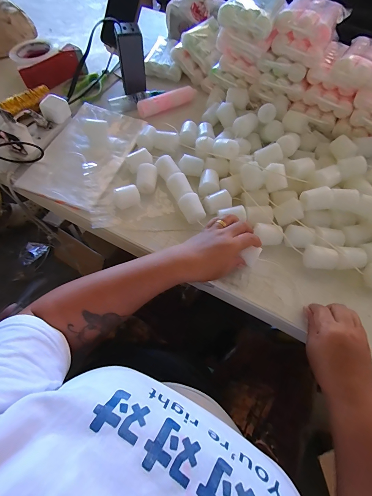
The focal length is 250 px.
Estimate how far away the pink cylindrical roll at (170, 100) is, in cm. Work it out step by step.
Endpoints: (137, 111), (196, 91)
True size ≈ 14.1 cm
Size in pixels = sqrt((196 - 137)^2 + (111 - 91)^2) = 62 px
Distance from the camera = focal length * true size / size in pixels = 250 * 14.1 / 62 = 56.9 cm
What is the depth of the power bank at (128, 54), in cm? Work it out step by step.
Endpoints: (126, 22), (137, 93)
True size ≈ 15.5 cm
Size in pixels = sqrt((137 - 126)^2 + (93 - 22)^2) = 72 px
Distance from the camera = focal length * true size / size in pixels = 250 * 15.5 / 72 = 53.8 cm
